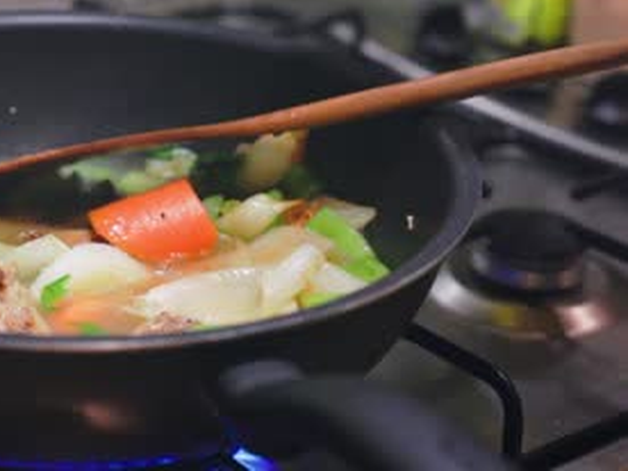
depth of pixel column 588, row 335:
73.1 centimetres
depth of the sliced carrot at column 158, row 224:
74.6 centimetres
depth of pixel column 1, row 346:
56.7 centimetres
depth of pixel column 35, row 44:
78.7 centimetres
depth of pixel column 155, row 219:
74.6 centimetres
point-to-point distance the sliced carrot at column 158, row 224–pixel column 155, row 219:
0.2 centimetres
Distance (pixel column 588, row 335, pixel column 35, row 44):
22.4 centimetres
